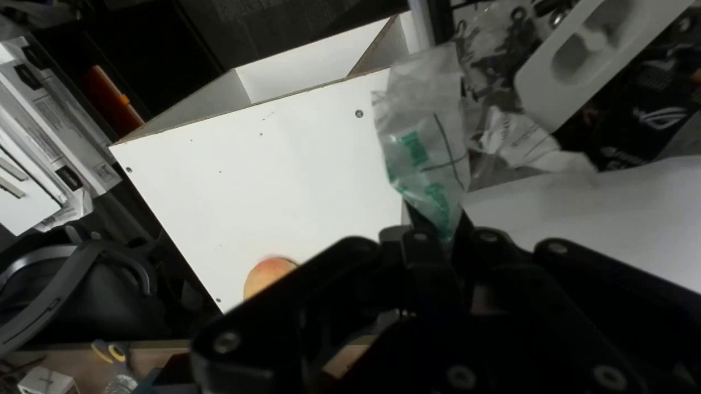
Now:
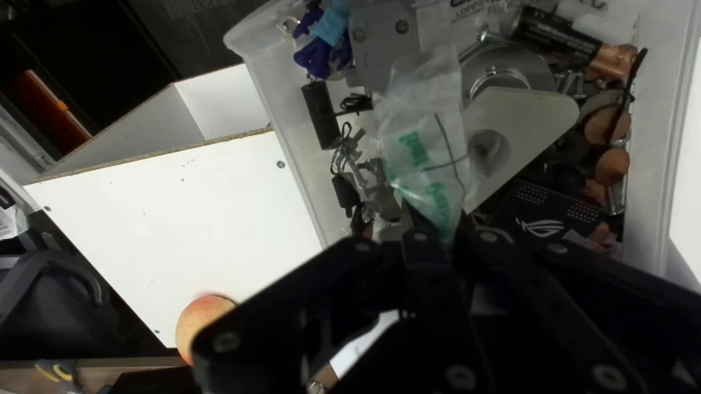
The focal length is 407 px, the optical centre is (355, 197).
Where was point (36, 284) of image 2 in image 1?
[91, 272]
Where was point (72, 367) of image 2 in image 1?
[126, 348]
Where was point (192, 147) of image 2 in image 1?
[273, 99]
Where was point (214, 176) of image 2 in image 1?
[291, 129]
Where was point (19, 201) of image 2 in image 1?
[86, 184]
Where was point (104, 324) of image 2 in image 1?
[152, 314]
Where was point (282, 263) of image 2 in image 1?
[350, 221]
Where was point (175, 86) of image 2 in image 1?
[235, 70]
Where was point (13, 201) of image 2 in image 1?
[80, 184]
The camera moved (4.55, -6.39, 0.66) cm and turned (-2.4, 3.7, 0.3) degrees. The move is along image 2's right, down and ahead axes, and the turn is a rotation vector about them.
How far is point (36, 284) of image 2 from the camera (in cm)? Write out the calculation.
Match in image 1: (91, 272)
Lens distortion: small
Without the rotation = (91, 272) rotated by (2.4, -3.7, -0.3) degrees = (54, 259)
Parallax in y = 259 - 284 = -25 px
Pixels from centre = 259 - 197 = 62 px
Depth = (focal length * move down - pixels from centre * move ahead) / parallax = (407 * (-6.39) - 62 * 0.66) / (-25) = (-2600.73 - 40.92) / (-25) = -2641.65 / (-25) = 105.7 cm
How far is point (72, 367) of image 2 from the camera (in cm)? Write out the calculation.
Match in image 1: (126, 348)
Lens distortion: small
Without the rotation = (126, 348) rotated by (2.4, -3.7, -0.3) degrees = (95, 336)
Parallax in y = 336 - 367 = -31 px
Pixels from centre = 336 - 197 = 139 px
Depth = (focal length * move down - pixels from centre * move ahead) / parallax = (407 * (-6.39) - 139 * 0.66) / (-31) = (-2600.73 - 91.74) / (-31) = -2692.47 / (-31) = 86.9 cm
